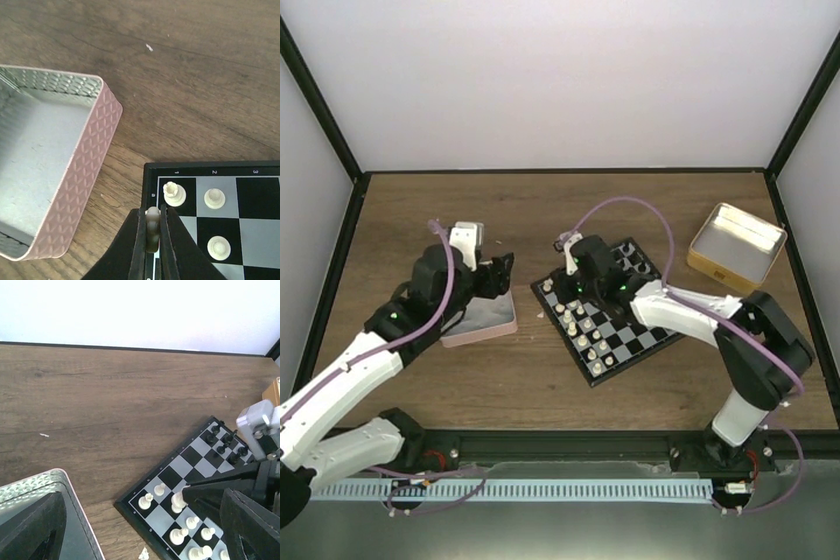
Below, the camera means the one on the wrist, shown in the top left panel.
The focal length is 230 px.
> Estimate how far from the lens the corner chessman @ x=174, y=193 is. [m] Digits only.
0.163
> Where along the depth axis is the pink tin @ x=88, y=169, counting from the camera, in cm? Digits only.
21.8
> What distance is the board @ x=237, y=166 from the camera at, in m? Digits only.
0.184
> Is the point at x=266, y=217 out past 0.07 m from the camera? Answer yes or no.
Yes.
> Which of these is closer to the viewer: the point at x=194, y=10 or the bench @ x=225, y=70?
bench @ x=225, y=70
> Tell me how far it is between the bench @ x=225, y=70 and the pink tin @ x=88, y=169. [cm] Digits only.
17.7
